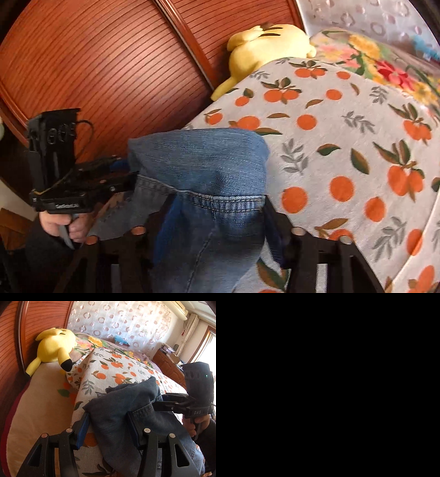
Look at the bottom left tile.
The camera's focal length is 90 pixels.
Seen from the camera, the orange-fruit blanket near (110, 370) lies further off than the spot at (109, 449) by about 0.13 m.
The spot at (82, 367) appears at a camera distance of 0.32 m.
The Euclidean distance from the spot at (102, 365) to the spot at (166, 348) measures 2.24 m.
